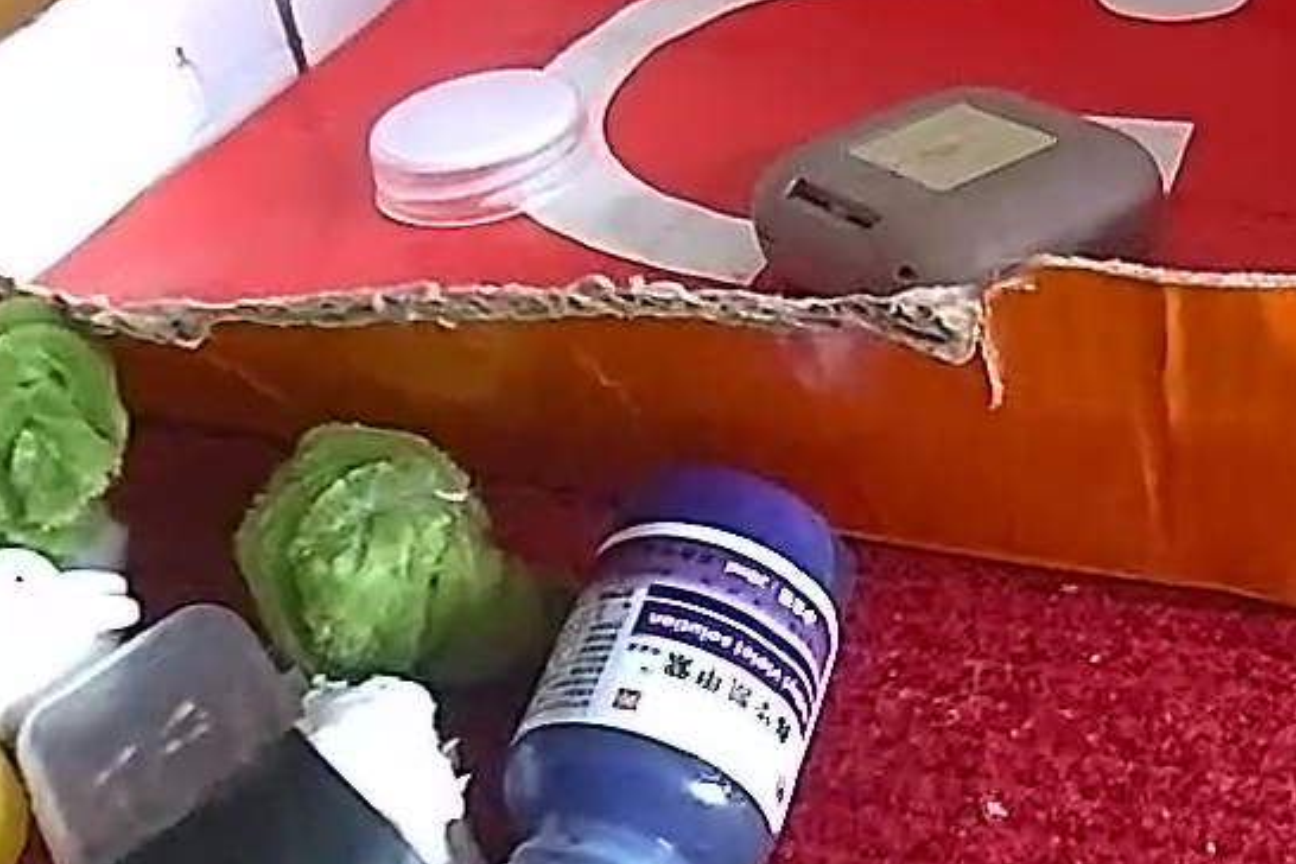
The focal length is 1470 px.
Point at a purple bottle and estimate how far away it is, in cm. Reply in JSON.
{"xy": [672, 753], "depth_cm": 13.1}
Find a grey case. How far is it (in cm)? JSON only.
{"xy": [957, 195], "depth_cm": 18.8}
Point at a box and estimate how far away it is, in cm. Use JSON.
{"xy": [1290, 468], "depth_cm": 13.3}
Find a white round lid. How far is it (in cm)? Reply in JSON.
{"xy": [471, 148], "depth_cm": 23.6}
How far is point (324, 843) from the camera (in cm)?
12.9
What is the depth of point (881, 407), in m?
0.140
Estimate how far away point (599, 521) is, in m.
0.175
